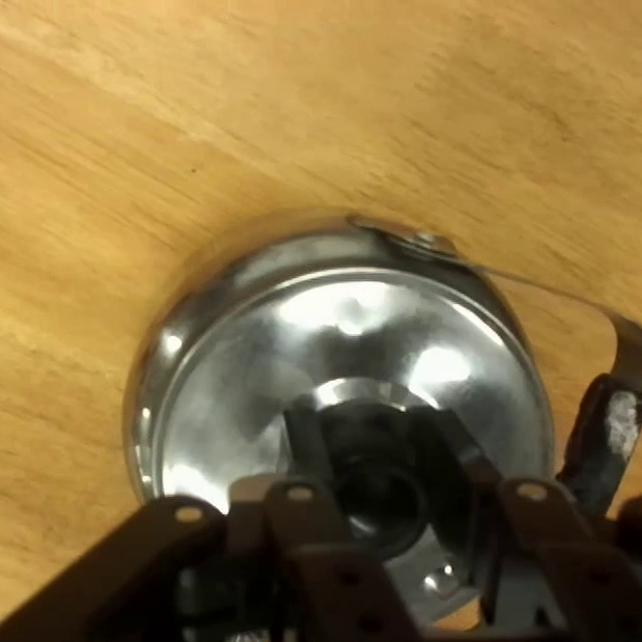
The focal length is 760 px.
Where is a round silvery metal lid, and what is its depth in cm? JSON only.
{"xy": [335, 319], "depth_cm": 16.8}
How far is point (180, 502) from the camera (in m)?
0.120
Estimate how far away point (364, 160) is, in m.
0.231
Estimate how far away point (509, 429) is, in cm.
17.7
